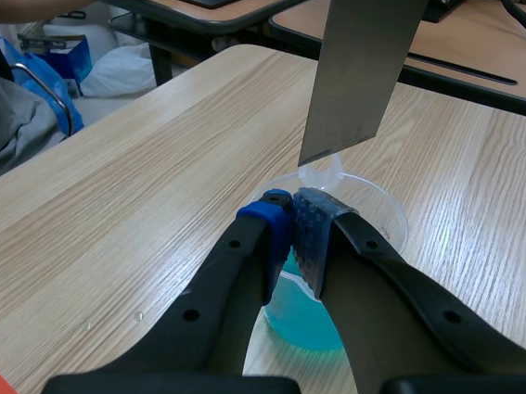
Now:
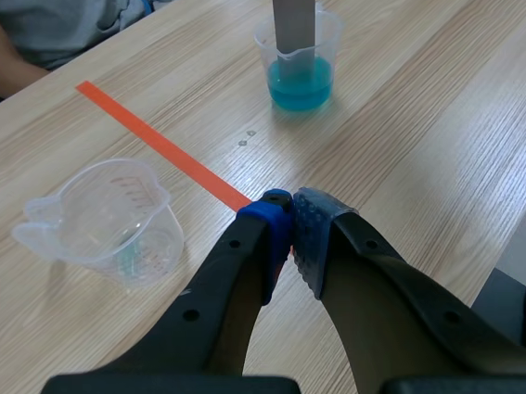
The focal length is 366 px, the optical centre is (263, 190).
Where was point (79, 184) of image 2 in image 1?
out of view
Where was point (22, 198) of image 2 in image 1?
out of view
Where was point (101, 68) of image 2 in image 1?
out of view
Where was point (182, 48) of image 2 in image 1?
[100, 209]
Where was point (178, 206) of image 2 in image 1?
out of view
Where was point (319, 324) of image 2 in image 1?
out of view
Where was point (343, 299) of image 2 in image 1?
on the gripper
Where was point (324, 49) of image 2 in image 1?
hidden
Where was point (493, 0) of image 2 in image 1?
[515, 128]
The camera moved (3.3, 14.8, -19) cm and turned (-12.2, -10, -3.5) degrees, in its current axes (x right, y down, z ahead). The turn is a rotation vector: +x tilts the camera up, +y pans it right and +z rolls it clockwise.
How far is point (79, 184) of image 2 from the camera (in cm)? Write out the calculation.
Same point in image 1: out of view, so can't triangulate
Estimated depth ≈ 29.9 cm
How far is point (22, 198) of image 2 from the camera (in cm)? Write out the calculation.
Same point in image 1: out of view, so can't triangulate
Estimated depth ≈ 40.0 cm
